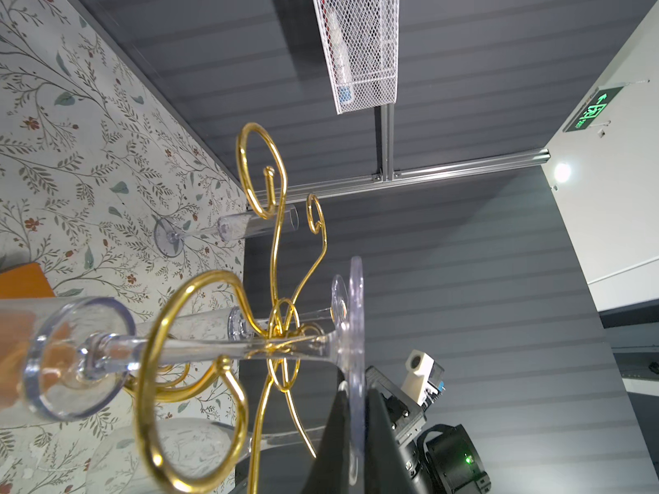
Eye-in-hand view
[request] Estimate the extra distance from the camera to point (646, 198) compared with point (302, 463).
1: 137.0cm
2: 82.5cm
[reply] 2: 82.5cm
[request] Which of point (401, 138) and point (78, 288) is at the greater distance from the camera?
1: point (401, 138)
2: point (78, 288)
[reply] 1: point (401, 138)
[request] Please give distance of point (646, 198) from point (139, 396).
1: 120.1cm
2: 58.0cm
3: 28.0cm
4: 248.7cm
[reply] 4: 248.7cm
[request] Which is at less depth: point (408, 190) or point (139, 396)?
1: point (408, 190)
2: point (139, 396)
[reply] 2: point (139, 396)
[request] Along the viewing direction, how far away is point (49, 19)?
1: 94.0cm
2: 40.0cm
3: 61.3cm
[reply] 2: 40.0cm
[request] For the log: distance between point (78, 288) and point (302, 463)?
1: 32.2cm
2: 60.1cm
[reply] 2: 60.1cm
